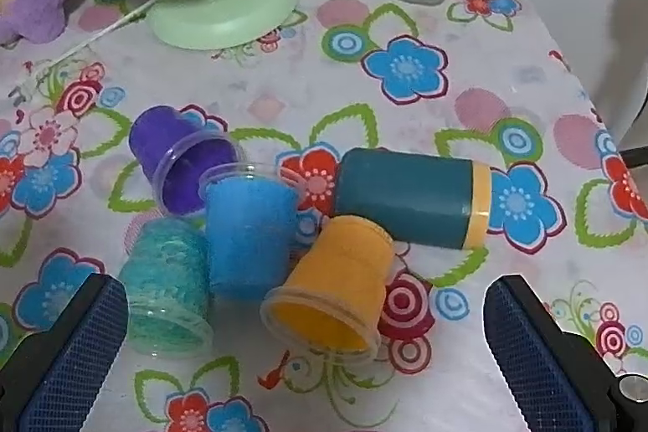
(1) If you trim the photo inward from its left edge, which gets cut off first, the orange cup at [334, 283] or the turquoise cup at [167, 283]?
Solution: the turquoise cup
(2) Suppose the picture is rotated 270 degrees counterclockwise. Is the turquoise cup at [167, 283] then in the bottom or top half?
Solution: top
